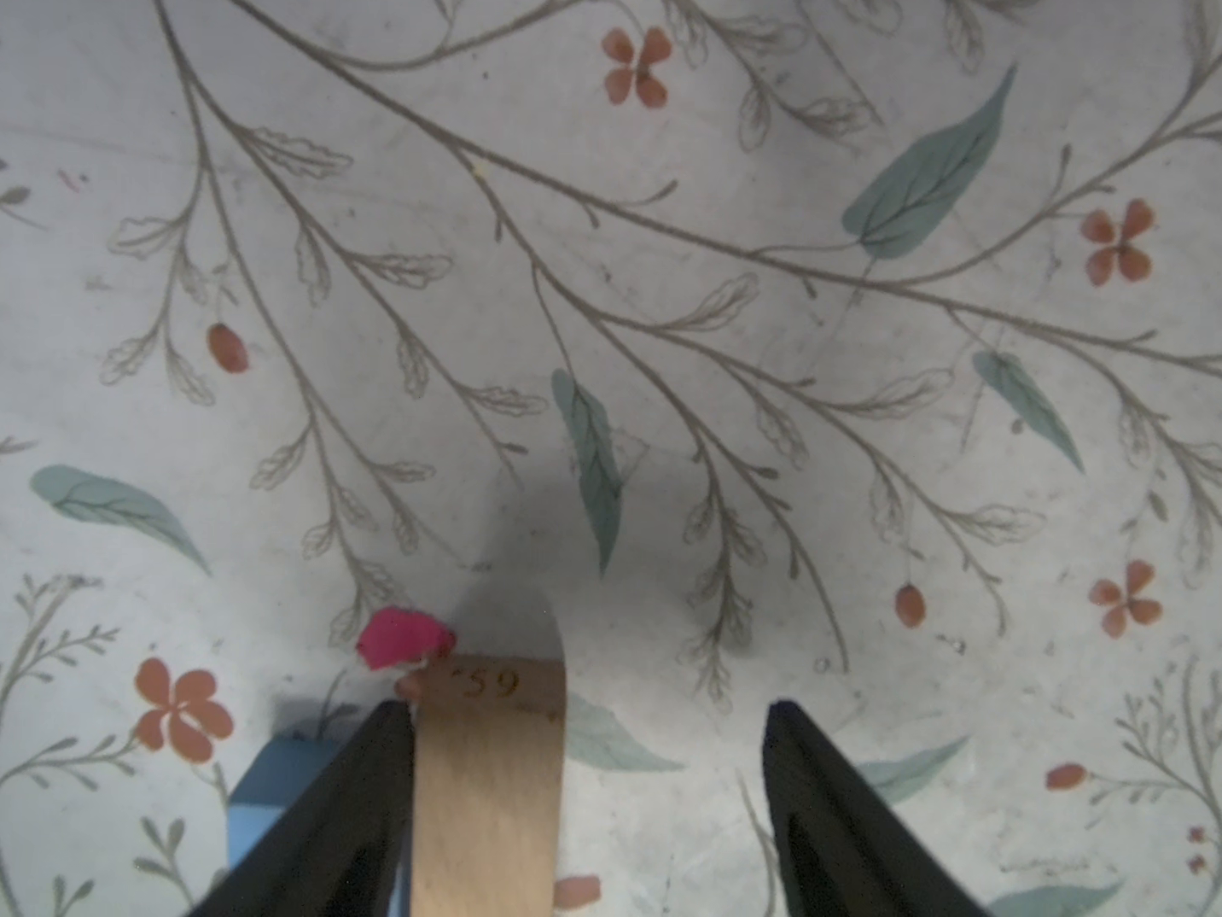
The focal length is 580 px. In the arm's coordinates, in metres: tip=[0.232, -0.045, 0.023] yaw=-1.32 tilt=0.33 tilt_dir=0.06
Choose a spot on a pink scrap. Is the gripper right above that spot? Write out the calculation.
Pink scrap: at (401, 639)
Going straight down, the gripper lands at: (581, 681)
Error right in the picture ~ -0.033 m
Error up in the picture ~ 0.008 m
Picture right, in the arm's axes = (cos(yaw), sin(yaw)) = (cos(-1.32), sin(-1.32)) = (0.248, -0.969)
Picture up, in the arm's axes = (-sin(yaw), cos(yaw)) = (0.969, 0.248)
Move = error right * picture right + error up * picture up = -0.033 * (0.248, -0.969) + 0.008 * (0.969, 0.248) = (0.000, 0.034) m
Goal = tip + move = (0.232, -0.045) + (0.000, 0.034) = (0.232, -0.011) m
Distance to move = sqrt(0.000**2 + 0.034**2) = 0.034 m
Lined up (within 0.02 m)? 0.034 >= 0.02, so no
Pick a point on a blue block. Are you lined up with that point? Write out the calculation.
Blue block: at (262, 788)
Going straight down, the gripper lands at: (581, 681)
Error right in the picture ~ -0.055 m
Error up in the picture ~ -0.010 m
Picture right, in the arm's axes = (cos(yaw), sin(yaw)) = (cos(-1.32), sin(-1.32)) = (0.248, -0.969)
Picture up, in the arm's axes = (-sin(yaw), cos(yaw)) = (0.969, 0.248)
Move = error right * picture right + error up * picture up = -0.055 * (0.248, -0.969) + (-0.010) * (0.969, 0.248) = (-0.023, 0.051) m
Goal = tip + move = (0.232, -0.045) + (-0.023, 0.051) = (0.209, 0.006) m
Distance to move = sqrt((-0.023)**2 + 0.051**2) = 0.056 m
Lined up (within 0.02 m)? 0.056 >= 0.02, so no
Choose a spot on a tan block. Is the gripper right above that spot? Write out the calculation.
Tan block: at (490, 779)
Going straight down, the gripper lands at: (581, 681)
Error right in the picture ~ -0.016 m
Error up in the picture ~ -0.006 m
Picture right, in the arm's axes = (cos(yaw), sin(yaw)) = (cos(-1.32), sin(-1.32)) = (0.248, -0.969)
Picture up, in the arm's axes = (-sin(yaw), cos(yaw)) = (0.969, 0.248)
Move = error right * picture right + error up * picture up = -0.016 * (0.248, -0.969) + (-0.006) * (0.969, 0.248) = (-0.010, 0.014) m
Goal = tip + move = (0.232, -0.045) + (-0.010, 0.014) = (0.222, -0.031) m
Distance to move = sqrt((-0.010)**2 + 0.014**2) = 0.017 m
Lined up (within 0.02 m)? 0.017 < 0.02, so yes
